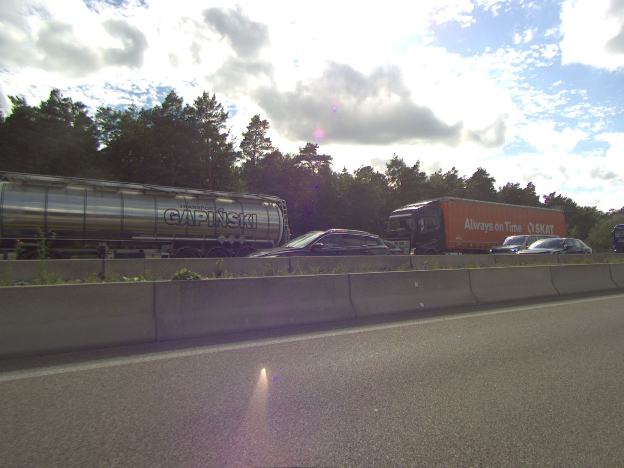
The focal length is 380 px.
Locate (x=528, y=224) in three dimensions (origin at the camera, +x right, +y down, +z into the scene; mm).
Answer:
(15826, -656, 28613)

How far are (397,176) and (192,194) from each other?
58504 mm

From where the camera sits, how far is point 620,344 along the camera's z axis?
5794 mm

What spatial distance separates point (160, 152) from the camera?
43339 millimetres

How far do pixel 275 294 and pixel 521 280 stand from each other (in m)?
7.20

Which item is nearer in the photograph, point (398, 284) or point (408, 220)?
point (398, 284)

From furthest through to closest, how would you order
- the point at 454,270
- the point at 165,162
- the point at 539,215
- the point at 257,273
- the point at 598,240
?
the point at 598,240 > the point at 165,162 > the point at 539,215 > the point at 454,270 > the point at 257,273

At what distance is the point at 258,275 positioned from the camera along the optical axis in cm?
638

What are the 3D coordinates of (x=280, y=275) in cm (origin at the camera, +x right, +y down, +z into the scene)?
(-55, 68, 656)

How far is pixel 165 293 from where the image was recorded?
219 inches

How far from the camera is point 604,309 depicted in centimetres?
836

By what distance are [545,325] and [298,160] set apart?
1970 inches

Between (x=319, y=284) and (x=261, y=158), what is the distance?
4578cm

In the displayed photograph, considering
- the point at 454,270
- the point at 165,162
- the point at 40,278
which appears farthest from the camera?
the point at 165,162

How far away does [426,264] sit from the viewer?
8787mm

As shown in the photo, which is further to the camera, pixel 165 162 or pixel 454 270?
pixel 165 162

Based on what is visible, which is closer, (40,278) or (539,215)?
(40,278)

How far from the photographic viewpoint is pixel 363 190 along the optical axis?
200ft

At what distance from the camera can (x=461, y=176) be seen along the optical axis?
79.4 metres

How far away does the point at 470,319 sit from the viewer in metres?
7.15

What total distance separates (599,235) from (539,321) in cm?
8446

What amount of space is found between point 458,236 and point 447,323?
62.0 feet

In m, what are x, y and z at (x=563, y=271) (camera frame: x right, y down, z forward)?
(7.32, 1.06, 11.40)
